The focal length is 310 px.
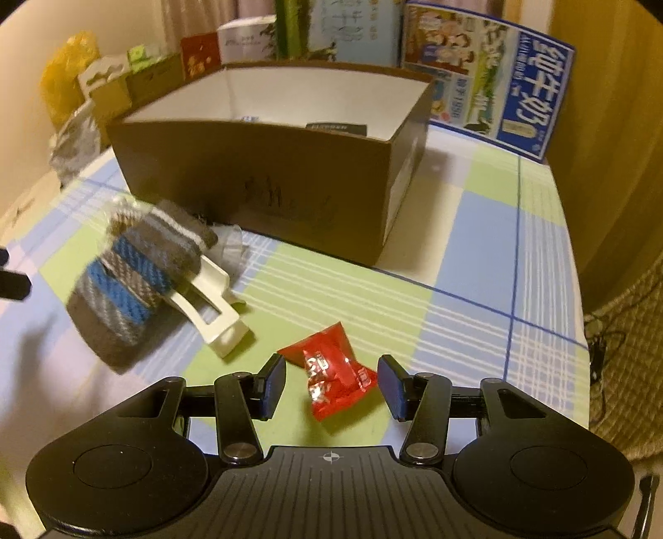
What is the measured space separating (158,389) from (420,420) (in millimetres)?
74

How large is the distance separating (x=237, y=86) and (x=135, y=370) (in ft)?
1.485

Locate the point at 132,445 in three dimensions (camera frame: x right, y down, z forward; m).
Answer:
(-0.043, 0.035, 0.051)

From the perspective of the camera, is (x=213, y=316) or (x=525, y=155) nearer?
(x=213, y=316)

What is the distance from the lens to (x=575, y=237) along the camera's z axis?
22.17 inches

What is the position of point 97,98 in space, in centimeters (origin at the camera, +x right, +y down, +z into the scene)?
(-96.3, -77.5, 81.5)

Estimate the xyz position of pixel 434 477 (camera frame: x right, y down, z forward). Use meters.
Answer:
(0.019, 0.036, 0.048)

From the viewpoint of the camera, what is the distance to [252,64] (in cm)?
37.9

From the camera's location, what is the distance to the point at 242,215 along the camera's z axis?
0.283m

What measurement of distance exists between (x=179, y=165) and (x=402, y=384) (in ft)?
0.920

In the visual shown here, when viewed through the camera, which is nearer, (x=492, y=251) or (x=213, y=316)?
(x=213, y=316)

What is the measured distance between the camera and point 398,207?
0.962 ft

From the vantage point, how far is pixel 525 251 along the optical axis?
0.926ft

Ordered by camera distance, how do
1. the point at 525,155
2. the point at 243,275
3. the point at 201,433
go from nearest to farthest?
the point at 201,433
the point at 243,275
the point at 525,155

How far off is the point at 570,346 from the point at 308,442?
23.4 centimetres

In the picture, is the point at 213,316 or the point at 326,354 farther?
the point at 213,316

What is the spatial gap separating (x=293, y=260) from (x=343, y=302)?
63 millimetres

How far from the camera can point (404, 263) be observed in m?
0.272

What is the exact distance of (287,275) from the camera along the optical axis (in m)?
0.265

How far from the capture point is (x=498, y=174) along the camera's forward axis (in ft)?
1.232

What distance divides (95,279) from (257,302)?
5.69 inches

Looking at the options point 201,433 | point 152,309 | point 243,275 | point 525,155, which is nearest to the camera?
point 201,433

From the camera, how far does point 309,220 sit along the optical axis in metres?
0.253
